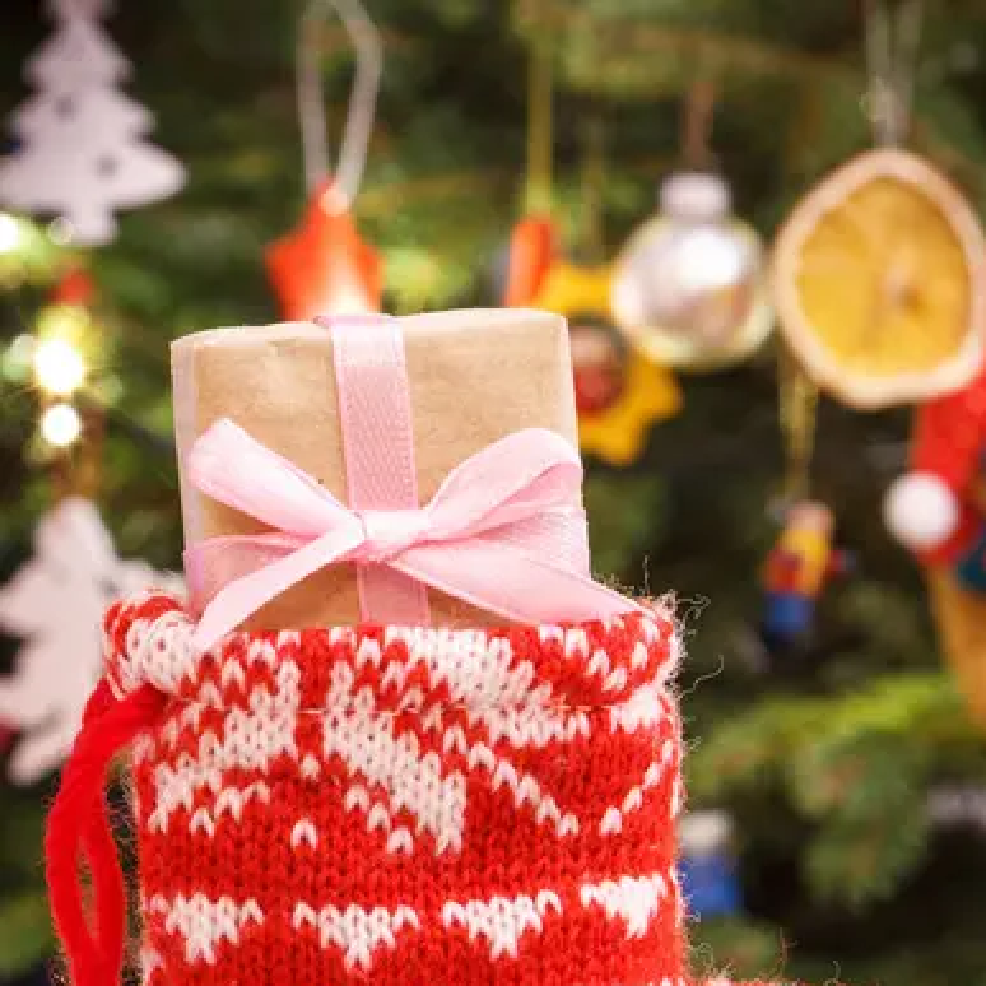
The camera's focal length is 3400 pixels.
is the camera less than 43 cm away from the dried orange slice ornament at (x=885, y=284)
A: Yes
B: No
B
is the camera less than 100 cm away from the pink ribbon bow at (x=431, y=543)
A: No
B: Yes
B
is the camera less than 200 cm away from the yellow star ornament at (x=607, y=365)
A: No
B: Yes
B
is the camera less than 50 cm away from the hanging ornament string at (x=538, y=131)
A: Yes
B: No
B
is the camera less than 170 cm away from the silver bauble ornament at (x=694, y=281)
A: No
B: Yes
B
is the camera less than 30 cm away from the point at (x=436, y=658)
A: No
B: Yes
A
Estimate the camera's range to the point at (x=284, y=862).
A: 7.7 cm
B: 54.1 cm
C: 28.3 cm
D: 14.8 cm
B
